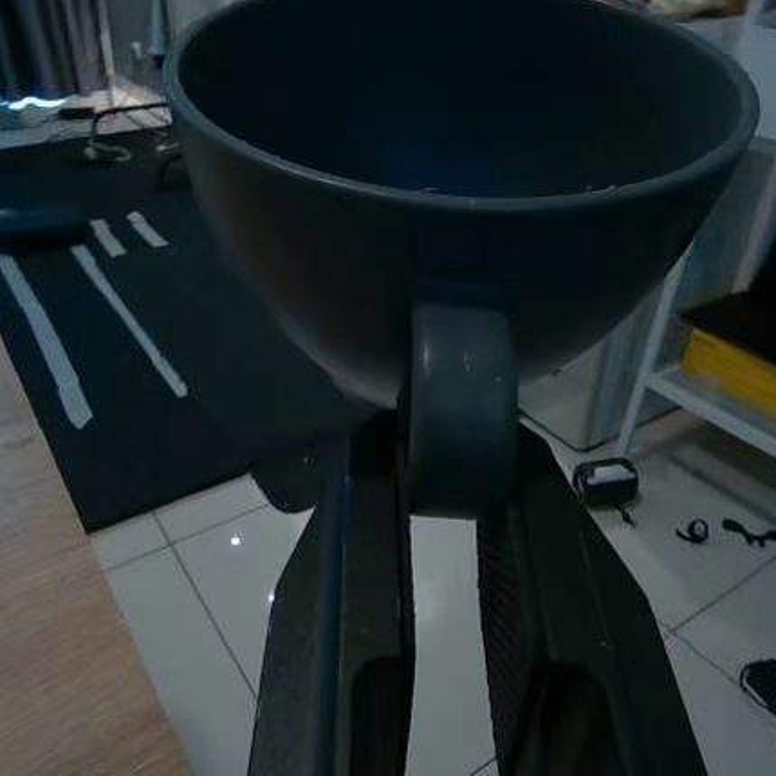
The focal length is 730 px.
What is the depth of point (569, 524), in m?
0.081
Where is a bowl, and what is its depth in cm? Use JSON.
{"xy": [464, 147], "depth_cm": 16.0}
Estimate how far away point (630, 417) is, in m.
1.193
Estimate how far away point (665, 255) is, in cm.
10.2
